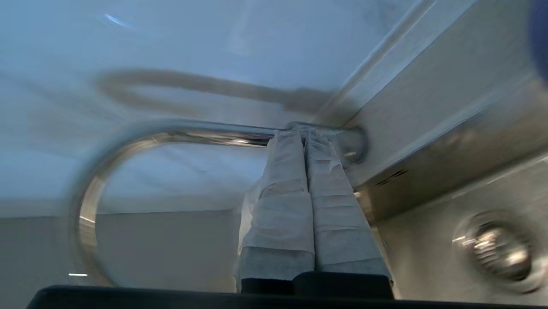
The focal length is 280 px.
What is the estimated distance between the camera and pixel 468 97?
0.260 metres

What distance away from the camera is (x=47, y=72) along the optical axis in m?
0.267

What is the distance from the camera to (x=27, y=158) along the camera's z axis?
1.244 feet

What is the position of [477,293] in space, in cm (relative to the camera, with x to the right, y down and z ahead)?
(32.6, 22.2, 43.2)

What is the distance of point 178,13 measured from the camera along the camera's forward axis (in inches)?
9.29

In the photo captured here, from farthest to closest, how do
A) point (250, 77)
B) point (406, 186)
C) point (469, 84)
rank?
point (406, 186), point (250, 77), point (469, 84)

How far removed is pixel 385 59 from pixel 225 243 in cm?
54.3

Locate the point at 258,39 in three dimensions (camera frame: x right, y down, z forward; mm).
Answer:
(-16, -114, 273)

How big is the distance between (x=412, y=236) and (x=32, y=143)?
634 millimetres

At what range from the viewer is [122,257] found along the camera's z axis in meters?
0.564

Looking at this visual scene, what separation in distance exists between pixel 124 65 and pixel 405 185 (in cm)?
39.9

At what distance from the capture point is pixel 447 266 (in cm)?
47.4

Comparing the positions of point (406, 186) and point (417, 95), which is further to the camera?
point (406, 186)

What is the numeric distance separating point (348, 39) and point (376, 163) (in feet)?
0.520

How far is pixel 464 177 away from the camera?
43.5 cm

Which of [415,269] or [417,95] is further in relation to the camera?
[415,269]

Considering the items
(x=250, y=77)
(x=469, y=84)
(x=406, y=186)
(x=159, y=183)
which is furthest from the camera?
(x=159, y=183)

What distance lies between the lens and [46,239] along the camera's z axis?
1.728 feet

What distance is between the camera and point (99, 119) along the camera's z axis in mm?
335

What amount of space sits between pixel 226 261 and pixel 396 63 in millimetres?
553

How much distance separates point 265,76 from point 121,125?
7.68 inches

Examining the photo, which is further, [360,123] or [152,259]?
[152,259]

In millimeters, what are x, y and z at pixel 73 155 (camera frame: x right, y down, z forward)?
(-286, 2, 389)
